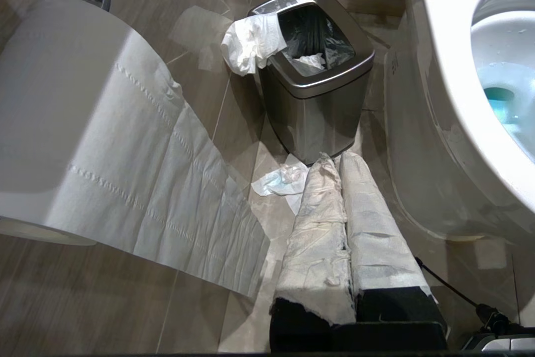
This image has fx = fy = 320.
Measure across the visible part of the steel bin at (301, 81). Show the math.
Physical size: about 22.0 cm
Opposite edges: (258, 85), (370, 75)
Apparent size = sqrt((370 - 258)^2 + (85 - 75)^2) = 112 px
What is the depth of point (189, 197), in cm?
23.2
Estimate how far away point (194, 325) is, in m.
0.52
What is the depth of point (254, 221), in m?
0.44
